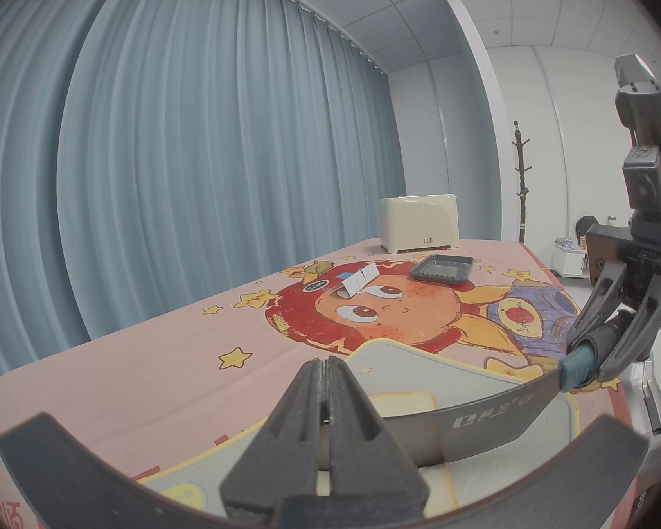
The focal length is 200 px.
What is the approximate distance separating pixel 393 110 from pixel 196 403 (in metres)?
3.547

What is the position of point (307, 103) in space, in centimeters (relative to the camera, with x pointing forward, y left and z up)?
(114.2, 14.1, 109.4)

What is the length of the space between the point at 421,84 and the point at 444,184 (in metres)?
1.556

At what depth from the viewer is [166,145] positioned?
1.921 ft

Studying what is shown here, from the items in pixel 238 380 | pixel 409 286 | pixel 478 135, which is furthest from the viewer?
pixel 478 135

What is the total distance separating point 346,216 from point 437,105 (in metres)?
2.353

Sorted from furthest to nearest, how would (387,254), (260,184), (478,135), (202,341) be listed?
(478,135) > (260,184) > (387,254) > (202,341)

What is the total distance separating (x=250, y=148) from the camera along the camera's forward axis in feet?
2.887

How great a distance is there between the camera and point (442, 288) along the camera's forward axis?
0.326 m

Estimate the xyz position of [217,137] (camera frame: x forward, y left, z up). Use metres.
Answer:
(0.744, 0.505, 0.575)

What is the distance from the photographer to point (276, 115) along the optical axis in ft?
3.109

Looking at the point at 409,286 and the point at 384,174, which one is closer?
the point at 409,286

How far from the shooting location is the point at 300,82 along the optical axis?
106.3 cm

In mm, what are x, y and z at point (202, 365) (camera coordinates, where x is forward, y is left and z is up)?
(152, 114, -92)

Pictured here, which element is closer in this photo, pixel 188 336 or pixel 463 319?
pixel 188 336

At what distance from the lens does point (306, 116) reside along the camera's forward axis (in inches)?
45.28

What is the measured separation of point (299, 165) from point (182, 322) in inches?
46.49

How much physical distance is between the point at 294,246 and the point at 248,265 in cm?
36.4

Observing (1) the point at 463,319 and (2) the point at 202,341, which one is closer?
(2) the point at 202,341

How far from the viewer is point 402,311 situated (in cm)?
28.0

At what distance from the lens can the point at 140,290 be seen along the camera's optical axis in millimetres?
582

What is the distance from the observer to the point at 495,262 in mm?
411

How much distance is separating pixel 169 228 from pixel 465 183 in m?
3.011
